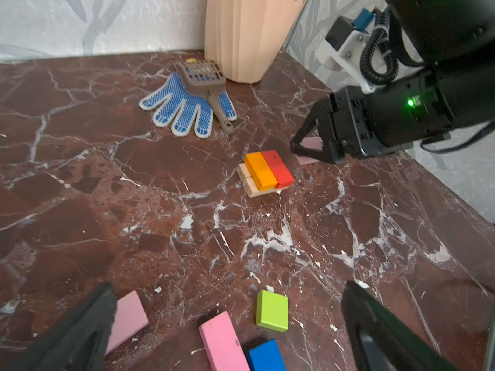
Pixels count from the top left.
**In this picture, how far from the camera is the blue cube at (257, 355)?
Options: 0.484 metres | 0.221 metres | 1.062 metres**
0.221 metres

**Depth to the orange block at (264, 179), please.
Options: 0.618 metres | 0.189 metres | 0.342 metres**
0.342 metres

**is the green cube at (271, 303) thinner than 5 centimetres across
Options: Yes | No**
Yes

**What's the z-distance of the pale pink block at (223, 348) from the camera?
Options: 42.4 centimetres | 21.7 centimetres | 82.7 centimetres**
21.7 centimetres

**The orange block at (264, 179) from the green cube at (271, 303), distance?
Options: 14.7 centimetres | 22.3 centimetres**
14.7 centimetres

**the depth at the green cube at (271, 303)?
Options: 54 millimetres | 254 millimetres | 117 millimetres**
254 millimetres

